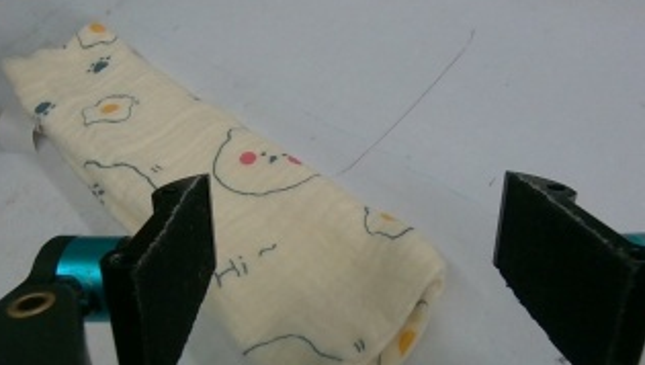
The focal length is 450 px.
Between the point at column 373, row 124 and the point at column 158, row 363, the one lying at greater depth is the point at column 373, row 124.
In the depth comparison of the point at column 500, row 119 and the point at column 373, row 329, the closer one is the point at column 373, row 329.
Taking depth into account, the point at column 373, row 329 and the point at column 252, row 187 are three inches apart.
